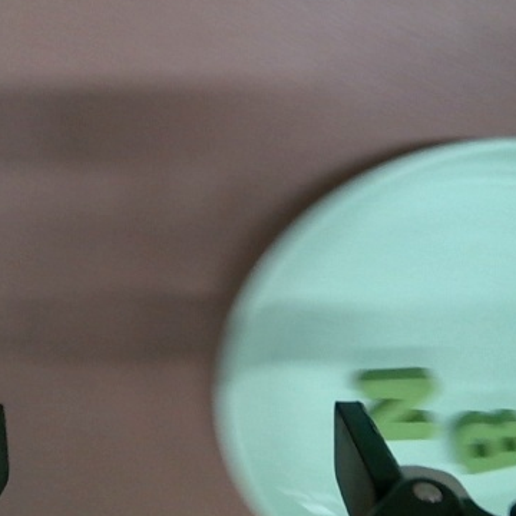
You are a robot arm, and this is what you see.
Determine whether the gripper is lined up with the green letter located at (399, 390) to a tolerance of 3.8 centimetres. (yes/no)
no
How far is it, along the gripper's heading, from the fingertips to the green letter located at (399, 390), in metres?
Approx. 0.057 metres.
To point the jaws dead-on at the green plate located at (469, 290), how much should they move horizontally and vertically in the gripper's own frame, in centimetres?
The gripper should go 11.5 centimetres to the right and 2.2 centimetres up.
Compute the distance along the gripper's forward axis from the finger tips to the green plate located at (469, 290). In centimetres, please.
About 5.6 centimetres, forward only.
